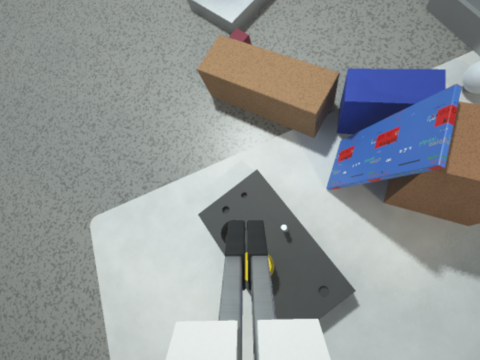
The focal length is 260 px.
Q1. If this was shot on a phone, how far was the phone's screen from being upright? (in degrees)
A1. 67

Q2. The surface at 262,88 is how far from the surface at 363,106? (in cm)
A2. 12.5

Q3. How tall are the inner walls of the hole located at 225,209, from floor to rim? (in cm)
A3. 0.6

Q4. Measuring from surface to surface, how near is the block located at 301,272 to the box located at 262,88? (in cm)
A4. 8.4

